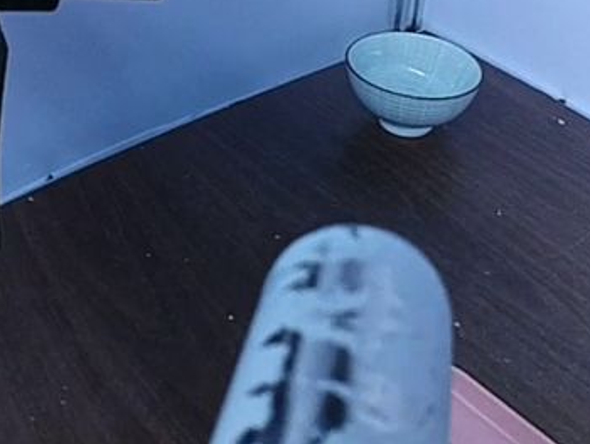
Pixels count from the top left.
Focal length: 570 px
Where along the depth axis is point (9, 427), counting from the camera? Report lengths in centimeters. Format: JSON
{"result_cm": 27.5}
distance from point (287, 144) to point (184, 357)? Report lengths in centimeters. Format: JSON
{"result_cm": 20.7}
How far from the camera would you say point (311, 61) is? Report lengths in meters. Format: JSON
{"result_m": 0.605}
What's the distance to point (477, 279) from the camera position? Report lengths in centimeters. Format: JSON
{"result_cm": 36.1}
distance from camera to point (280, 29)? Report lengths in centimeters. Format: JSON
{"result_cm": 55.1}
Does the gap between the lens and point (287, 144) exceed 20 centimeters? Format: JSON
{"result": true}
